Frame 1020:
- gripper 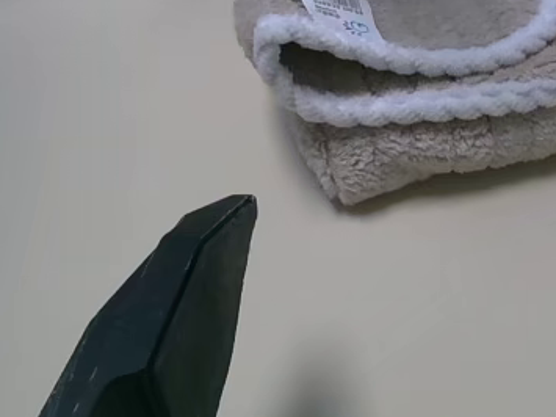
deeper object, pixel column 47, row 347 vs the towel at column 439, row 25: towel at column 439, row 25
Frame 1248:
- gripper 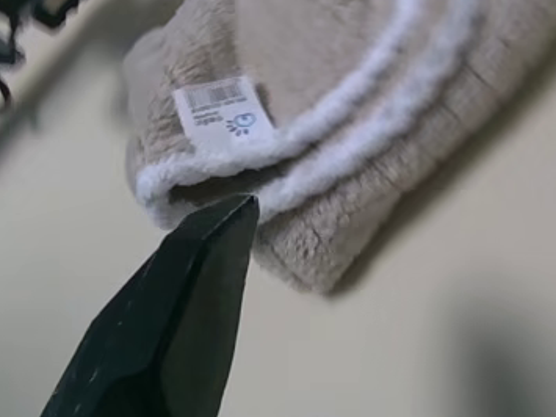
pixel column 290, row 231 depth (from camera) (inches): 7.6
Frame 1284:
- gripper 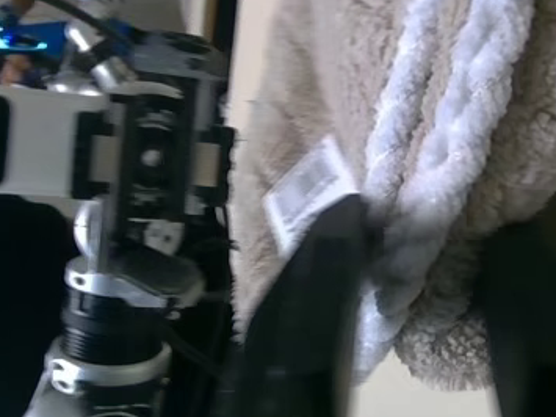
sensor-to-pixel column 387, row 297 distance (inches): 4.4
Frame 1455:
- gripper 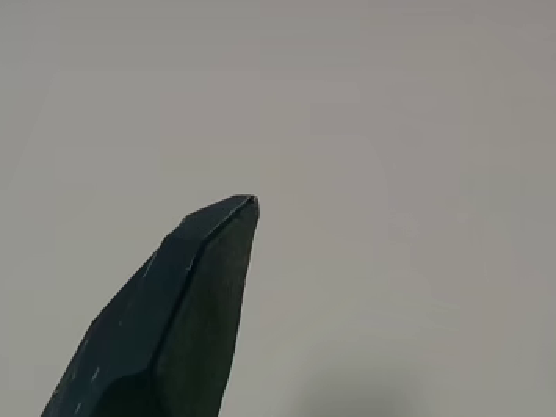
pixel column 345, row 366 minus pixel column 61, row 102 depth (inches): -8.0
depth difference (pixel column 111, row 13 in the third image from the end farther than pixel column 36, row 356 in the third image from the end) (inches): 6.5
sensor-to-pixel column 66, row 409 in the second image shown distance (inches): 3.0
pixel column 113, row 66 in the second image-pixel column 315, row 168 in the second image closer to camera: pixel column 315, row 168 in the second image
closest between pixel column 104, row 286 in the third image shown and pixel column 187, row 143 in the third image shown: pixel column 187, row 143 in the third image shown
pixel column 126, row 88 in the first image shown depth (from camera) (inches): 9.3
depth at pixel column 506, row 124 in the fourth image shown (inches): 13.3
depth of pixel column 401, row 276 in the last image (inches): 9.6
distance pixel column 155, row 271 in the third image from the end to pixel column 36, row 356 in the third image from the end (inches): 8.2
